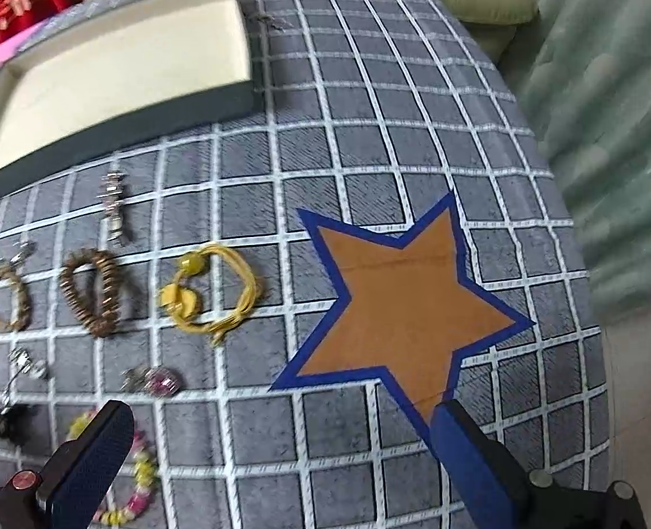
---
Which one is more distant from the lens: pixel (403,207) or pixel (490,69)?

pixel (490,69)

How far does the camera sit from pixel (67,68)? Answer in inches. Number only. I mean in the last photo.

10.1

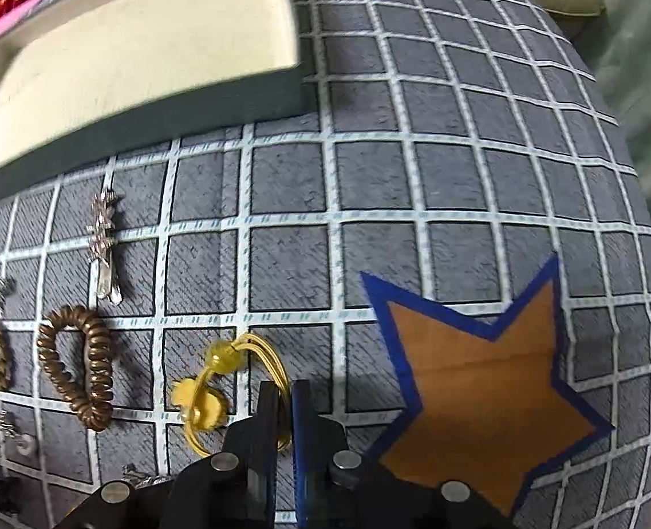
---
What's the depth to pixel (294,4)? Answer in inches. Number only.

7.8

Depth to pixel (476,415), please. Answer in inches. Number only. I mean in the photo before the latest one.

7.0

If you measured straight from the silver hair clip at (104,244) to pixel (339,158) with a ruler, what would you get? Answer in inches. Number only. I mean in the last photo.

4.7

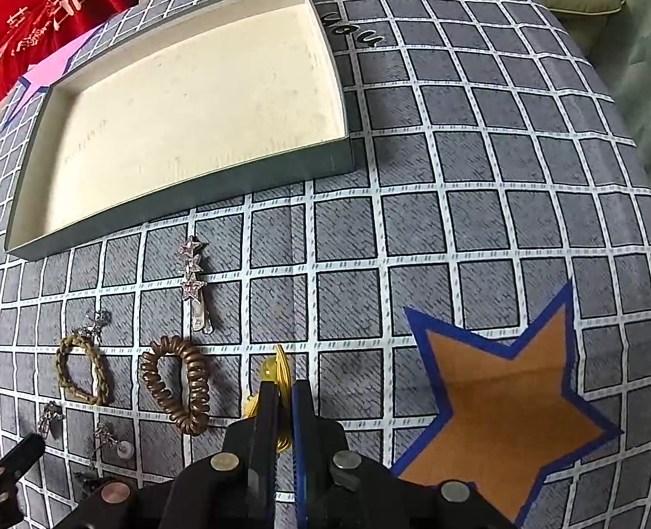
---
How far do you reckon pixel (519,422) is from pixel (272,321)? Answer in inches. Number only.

5.9

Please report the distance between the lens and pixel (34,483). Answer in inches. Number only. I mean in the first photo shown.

1.9

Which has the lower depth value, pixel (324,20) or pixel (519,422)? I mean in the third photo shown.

pixel (519,422)

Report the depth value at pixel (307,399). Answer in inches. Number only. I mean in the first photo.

6.9

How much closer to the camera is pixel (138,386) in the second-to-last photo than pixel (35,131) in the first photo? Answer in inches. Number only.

3.7

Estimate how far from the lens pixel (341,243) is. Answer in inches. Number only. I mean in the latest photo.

7.8

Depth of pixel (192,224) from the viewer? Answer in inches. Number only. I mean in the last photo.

8.6

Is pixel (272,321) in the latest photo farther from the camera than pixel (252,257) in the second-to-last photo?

Yes.

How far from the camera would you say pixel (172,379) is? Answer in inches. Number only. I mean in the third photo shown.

7.5

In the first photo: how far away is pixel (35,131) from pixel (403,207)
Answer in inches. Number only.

12.7

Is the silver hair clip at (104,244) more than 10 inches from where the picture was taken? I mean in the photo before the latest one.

No.

